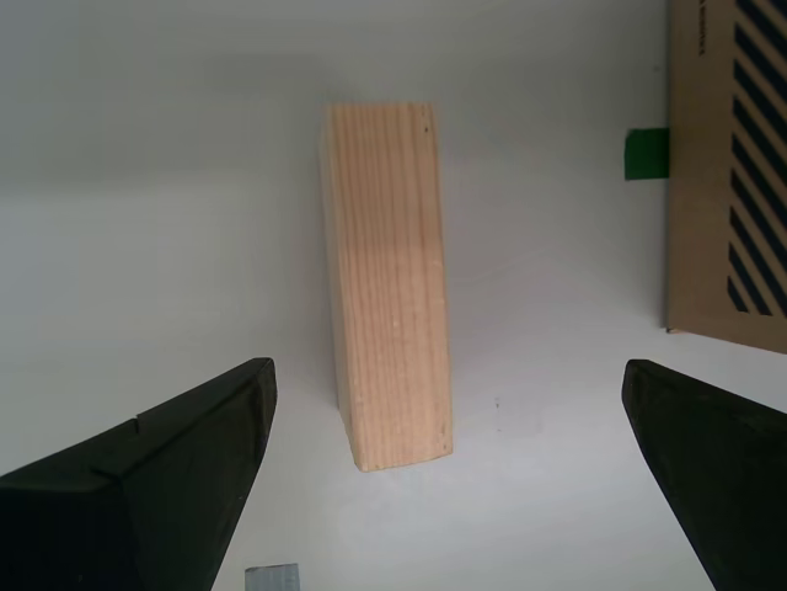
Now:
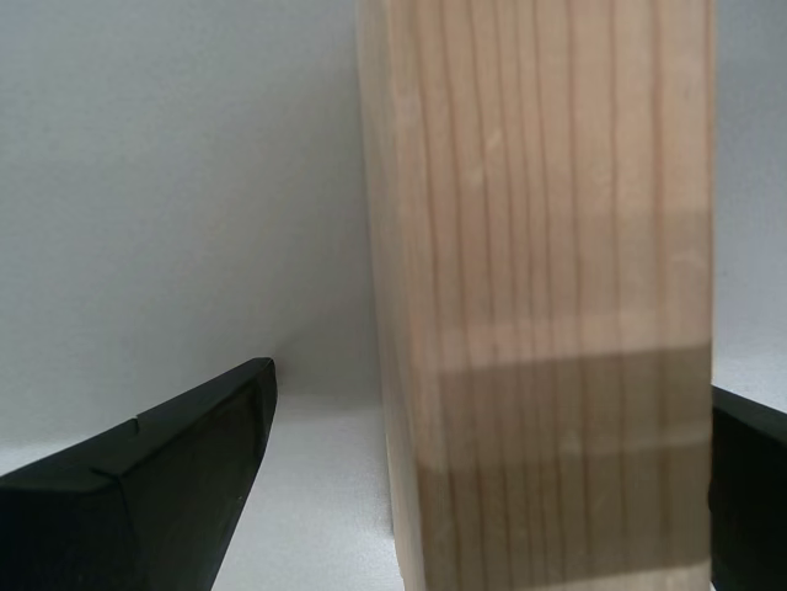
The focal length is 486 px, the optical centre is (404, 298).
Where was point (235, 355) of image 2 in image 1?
[256, 313]
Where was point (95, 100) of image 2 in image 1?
[184, 181]
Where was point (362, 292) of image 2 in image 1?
[322, 281]
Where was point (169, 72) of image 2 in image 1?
[223, 167]
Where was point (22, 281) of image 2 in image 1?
[144, 274]
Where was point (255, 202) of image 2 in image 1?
[267, 234]
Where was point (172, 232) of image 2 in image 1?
[224, 249]
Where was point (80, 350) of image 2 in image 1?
[174, 310]
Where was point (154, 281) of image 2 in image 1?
[214, 274]
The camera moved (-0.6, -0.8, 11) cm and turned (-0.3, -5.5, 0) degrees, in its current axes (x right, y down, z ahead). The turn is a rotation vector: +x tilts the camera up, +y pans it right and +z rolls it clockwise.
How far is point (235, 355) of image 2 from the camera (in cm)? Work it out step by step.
Same point in image 1: (256, 313)
Lens distortion: small
Corrected for the turn = (256, 313) rotated by (0.3, 5.5, 0) degrees = (306, 310)
Parallax in x = 306 - 235 = 71 px
Pixels from centre = 306 - 404 = -98 px
Depth = (focal length * move right - pixels from centre * move ahead) / parallax = (486 * (-0.6) - (-98) * 11) / 71 = (-291.6 - (-1078)) / 71 = 786.4 / 71 = 11.1 cm
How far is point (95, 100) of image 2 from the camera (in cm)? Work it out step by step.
Same point in image 1: (184, 181)
Lens distortion: small
Corrected for the turn = (184, 181) rotated by (0.3, 5.5, 0) degrees = (238, 183)
Parallax in x = 238 - 95 = 143 px
Pixels from centre = 238 - 404 = -166 px
Depth = (focal length * move right - pixels from centre * move ahead) / parallax = (486 * (-0.6) - (-166) * 11) / 143 = (-291.6 - (-1826)) / 143 = 1534.4 / 143 = 10.7 cm
